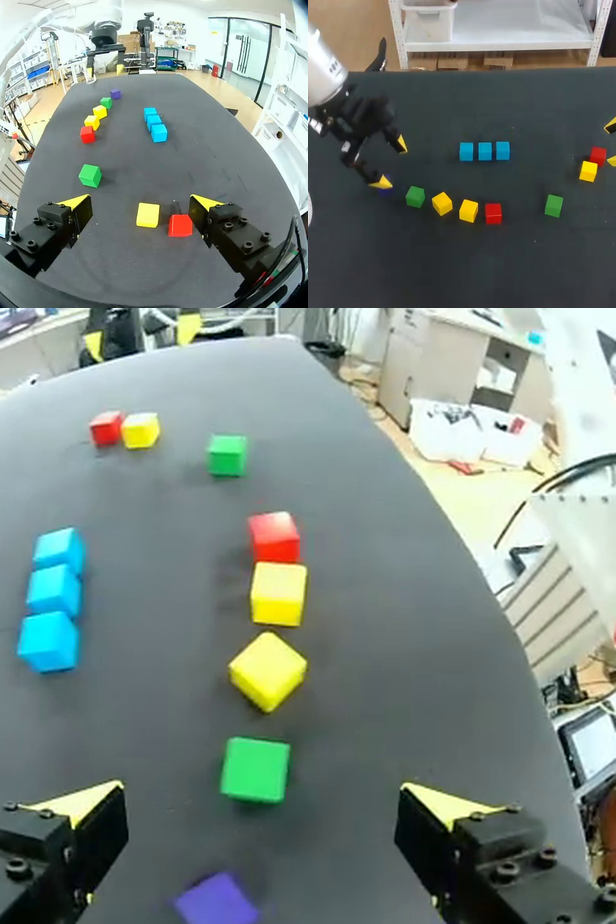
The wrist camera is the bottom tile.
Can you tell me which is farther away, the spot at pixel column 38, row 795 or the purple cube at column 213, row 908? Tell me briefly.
The spot at pixel column 38, row 795 is further away.
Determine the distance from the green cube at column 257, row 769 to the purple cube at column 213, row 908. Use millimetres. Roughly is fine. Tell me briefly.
The distance is about 77 mm.
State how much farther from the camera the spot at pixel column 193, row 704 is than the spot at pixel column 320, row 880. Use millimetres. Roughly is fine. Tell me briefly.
The spot at pixel column 193, row 704 sits 49 mm further back.
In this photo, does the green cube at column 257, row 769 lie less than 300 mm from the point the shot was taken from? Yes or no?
yes
